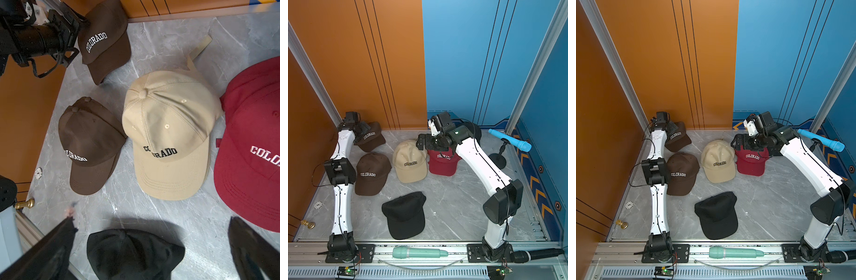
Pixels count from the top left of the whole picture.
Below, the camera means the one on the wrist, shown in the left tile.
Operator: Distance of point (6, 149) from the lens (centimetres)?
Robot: 58.0cm.
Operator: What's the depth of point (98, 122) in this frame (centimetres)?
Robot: 37.6cm.
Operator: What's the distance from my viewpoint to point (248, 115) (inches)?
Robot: 8.7in.
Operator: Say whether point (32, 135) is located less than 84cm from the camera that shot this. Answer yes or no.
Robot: Yes.
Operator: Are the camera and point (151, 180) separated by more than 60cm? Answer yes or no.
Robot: No.
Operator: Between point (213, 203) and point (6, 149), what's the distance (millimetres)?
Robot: 671mm.
